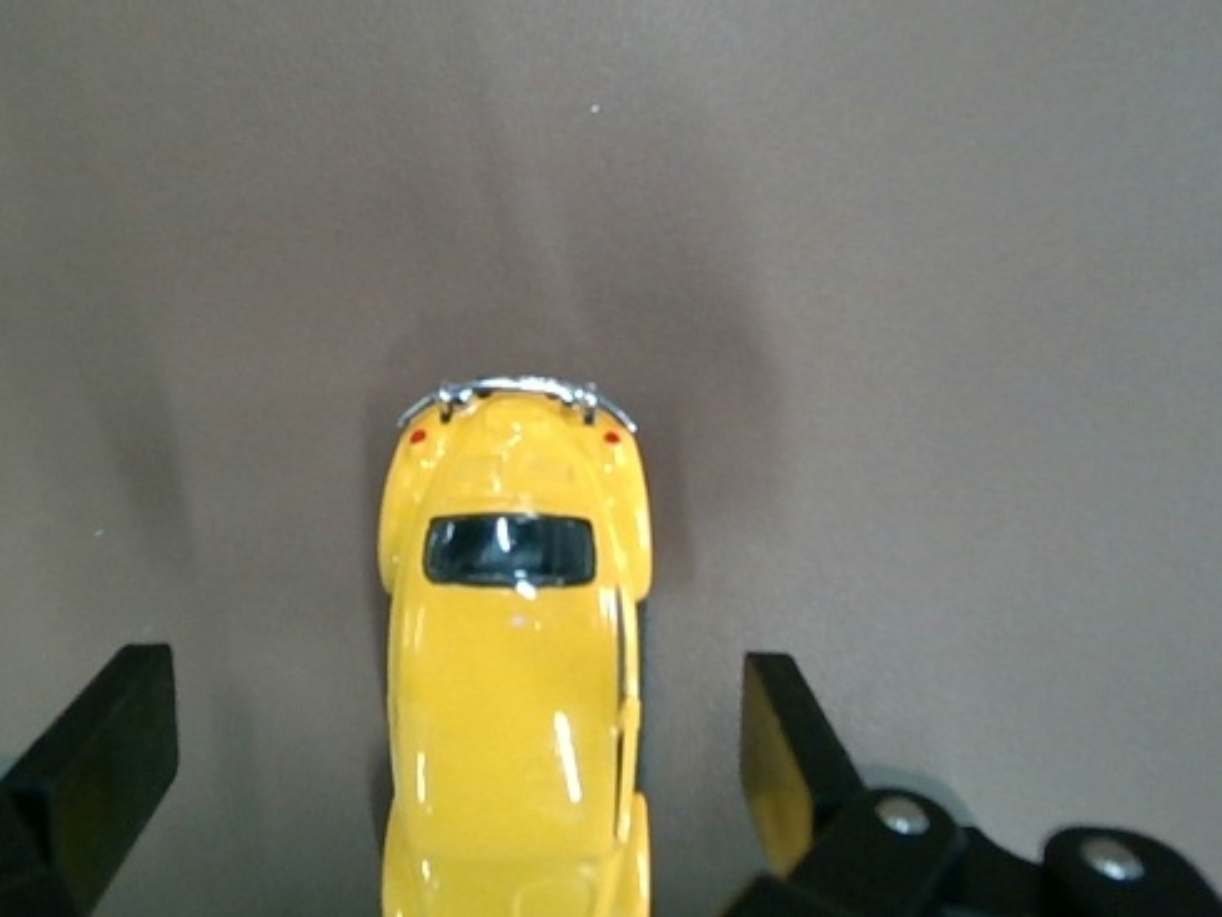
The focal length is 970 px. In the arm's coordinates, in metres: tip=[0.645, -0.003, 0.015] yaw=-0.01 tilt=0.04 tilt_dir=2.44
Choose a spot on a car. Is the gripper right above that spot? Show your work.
Car: at (513, 683)
Where the gripper would land: (467, 673)
Offset right in the picture ≈ 0.008 m
Offset up in the picture ≈ 0.006 m
Picture right, in the arm's axes = (cos(yaw), sin(yaw)) = (cos(-0.01), sin(-0.01)) = (1.000, -0.010)
Picture up, in the arm's axes = (-sin(yaw), cos(yaw)) = (0.010, 1.000)
Move = offset right × picture right + offset up × picture up = 0.008 × (1.000, -0.010) + 0.006 × (0.010, 1.000) = (0.008, 0.006) m
Target = tip + move = (0.645, -0.003) + (0.008, 0.006) = (0.653, 0.003) m
Distance to move = √(0.008² + 0.006²) = 0.010 m
Lined up (within 0.02 m)? 0.010 < 0.02, so yes
